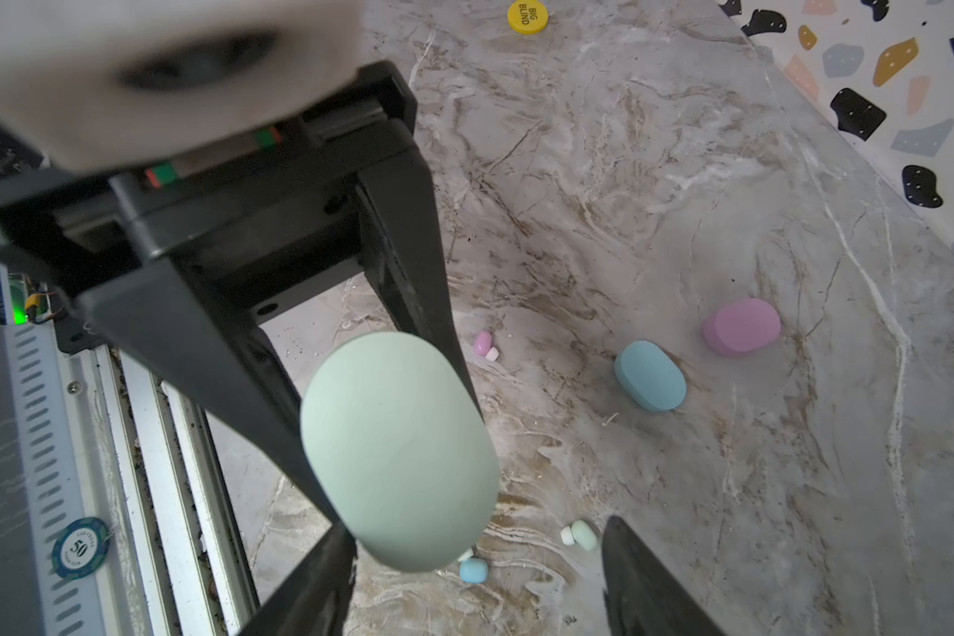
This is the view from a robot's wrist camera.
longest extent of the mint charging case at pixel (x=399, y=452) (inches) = 2.3
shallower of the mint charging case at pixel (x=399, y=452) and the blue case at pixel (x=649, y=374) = mint charging case
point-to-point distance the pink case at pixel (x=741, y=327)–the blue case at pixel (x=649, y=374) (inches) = 3.7
